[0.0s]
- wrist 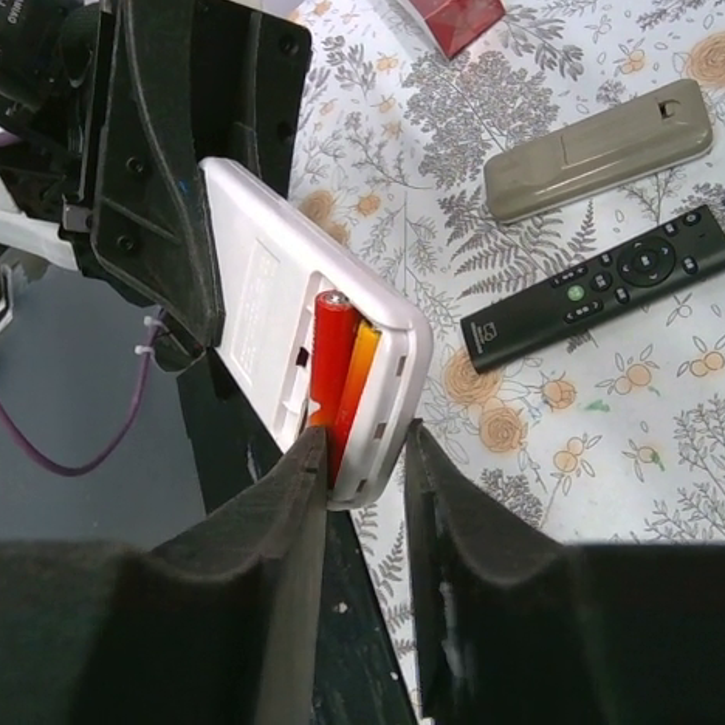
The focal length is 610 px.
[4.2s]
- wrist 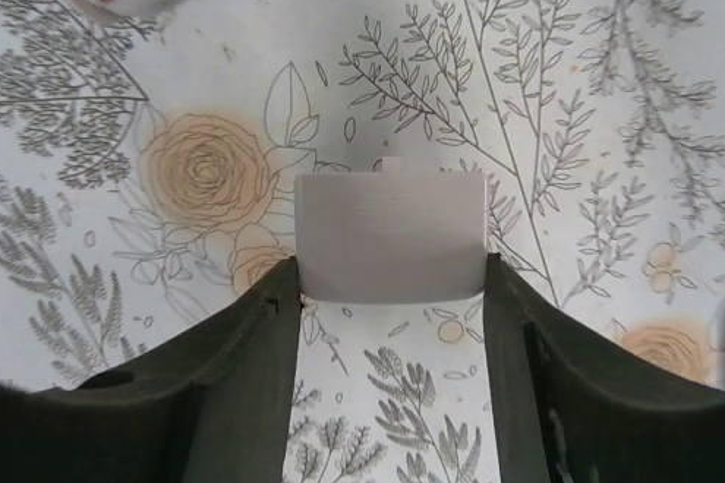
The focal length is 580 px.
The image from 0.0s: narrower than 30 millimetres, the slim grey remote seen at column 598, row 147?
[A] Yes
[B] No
[B]
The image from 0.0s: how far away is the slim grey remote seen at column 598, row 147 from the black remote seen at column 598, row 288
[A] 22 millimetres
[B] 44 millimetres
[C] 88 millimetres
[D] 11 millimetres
[C]
